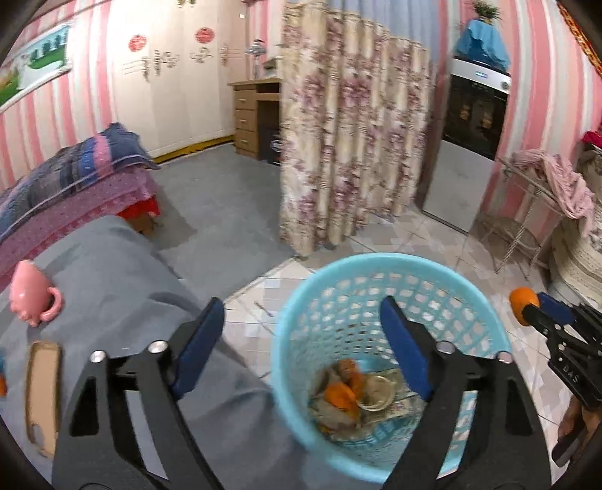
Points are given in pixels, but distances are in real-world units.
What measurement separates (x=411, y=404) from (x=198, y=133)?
2791 millimetres

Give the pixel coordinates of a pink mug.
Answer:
(31,298)

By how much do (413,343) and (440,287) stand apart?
227 millimetres

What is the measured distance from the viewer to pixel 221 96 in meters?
2.161

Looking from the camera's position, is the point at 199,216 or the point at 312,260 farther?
the point at 199,216

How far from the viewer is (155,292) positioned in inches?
8.82

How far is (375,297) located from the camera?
30.0cm

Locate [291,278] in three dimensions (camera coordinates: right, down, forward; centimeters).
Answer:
(-4.0, 13.3, 92.4)

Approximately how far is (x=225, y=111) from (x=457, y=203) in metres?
2.510

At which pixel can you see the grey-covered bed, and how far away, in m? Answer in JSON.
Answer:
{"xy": [112, 271], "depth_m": 0.238}

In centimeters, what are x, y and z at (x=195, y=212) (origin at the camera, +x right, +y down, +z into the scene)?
(-64.0, -19.2, 130.1)

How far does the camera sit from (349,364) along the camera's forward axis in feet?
1.068

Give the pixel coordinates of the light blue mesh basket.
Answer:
(392,260)

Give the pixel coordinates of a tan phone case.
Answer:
(43, 381)

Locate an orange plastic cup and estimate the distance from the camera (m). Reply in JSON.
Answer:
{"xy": [339, 396], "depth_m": 0.286}

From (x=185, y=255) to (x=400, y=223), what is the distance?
1.159 metres

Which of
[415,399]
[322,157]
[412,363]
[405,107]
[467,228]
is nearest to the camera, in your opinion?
[412,363]

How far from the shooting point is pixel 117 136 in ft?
3.138

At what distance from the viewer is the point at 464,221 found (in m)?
1.166

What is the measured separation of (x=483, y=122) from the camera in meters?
0.832

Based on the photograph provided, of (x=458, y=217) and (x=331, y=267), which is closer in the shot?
(x=331, y=267)

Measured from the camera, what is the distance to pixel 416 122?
2.917ft
